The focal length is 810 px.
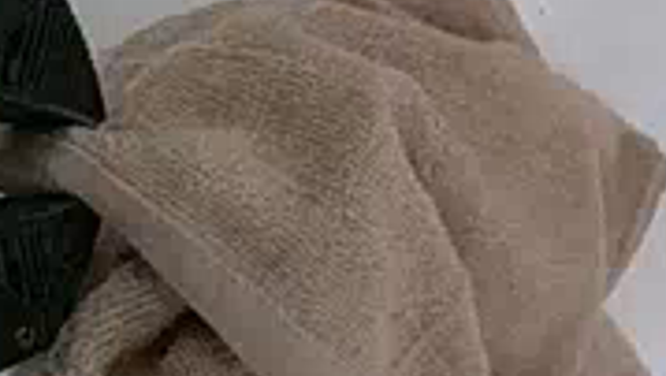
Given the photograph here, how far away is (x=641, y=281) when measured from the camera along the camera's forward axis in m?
0.434

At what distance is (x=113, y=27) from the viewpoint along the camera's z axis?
0.270 meters

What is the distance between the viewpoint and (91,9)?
265 millimetres

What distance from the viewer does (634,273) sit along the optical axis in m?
0.431

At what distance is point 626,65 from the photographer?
445mm
